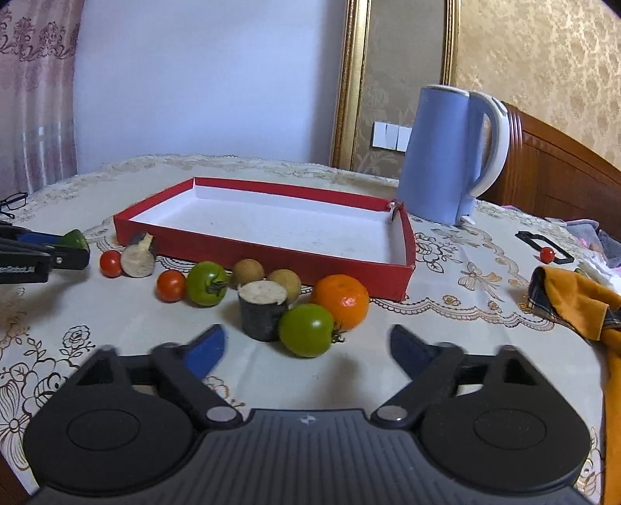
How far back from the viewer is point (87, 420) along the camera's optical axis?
0.043 m

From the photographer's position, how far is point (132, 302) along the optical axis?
8.34 inches

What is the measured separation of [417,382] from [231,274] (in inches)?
7.84

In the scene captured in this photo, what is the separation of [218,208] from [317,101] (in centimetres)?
77.1

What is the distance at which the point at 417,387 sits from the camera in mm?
67

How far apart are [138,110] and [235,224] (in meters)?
1.048

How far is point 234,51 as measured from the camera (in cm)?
86.9

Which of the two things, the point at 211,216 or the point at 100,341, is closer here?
the point at 100,341

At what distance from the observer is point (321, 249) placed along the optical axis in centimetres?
32.4

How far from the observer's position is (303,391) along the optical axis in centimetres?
16.0

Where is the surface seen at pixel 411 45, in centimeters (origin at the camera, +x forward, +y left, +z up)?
(76.8, -36.6, 75.2)

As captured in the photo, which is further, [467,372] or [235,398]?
[235,398]

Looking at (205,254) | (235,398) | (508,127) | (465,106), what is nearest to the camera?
(235,398)

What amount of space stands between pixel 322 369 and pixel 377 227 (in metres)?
0.256

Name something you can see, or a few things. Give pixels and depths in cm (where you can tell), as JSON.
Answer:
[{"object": "blue kettle", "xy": [446, 155], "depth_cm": 41.1}, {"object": "avocado", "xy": [76, 239], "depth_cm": 19.6}, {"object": "green tomato", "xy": [307, 329], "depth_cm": 17.3}, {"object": "orange cloth", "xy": [575, 299]}, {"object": "small red tomato", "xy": [547, 255], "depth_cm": 35.5}]

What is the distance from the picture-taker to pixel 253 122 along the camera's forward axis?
1001mm

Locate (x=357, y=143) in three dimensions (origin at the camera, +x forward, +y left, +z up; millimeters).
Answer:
(947, -172, 404)

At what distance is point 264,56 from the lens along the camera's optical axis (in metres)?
0.882
